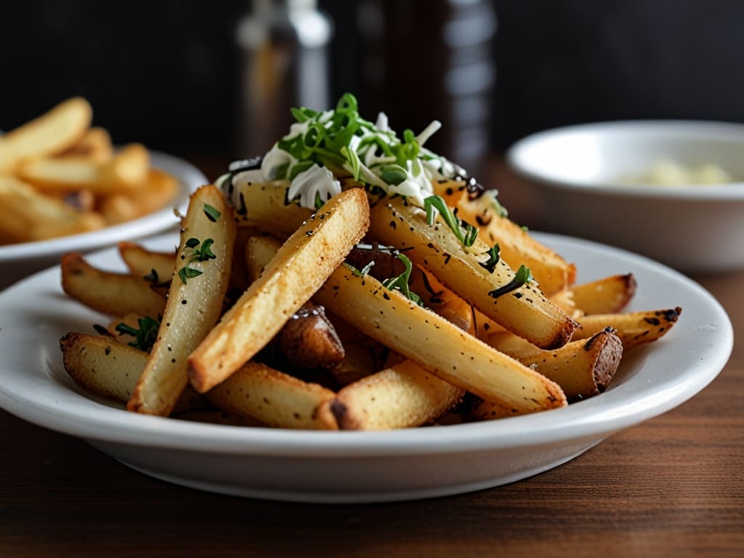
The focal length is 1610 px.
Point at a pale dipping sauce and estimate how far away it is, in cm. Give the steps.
Position in the image: (680, 174)
Endpoints: (616, 182), (734, 177)
Size in pixels = sqrt((734 - 616)^2 + (182 - 177)^2) = 118 px
Actual size ≈ 6.6 cm
Depth = focal length * actual size / size in pixels = 1610 * 6.6 / 118 = 90.1 cm
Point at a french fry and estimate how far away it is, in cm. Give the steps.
Position in the image: (437, 342)
Endpoints: (325, 284), (564, 405)
Size in pixels = sqrt((564 - 325)^2 + (405 - 284)^2) = 268 px
Actual size ≈ 8.4 cm
Depth = focal length * actual size / size in pixels = 1610 * 8.4 / 268 = 50.5 cm
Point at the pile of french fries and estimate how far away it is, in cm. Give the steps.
Position in the image: (346, 318)
Endpoints: (65, 291), (673, 318)
Size in pixels = sqrt((673 - 65)^2 + (318 - 291)^2) = 609 px
Actual size ≈ 20.1 cm
Depth = focal length * actual size / size in pixels = 1610 * 20.1 / 609 = 53.1 cm
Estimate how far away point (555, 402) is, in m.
0.502
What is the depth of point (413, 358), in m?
0.511
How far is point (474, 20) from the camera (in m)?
0.982
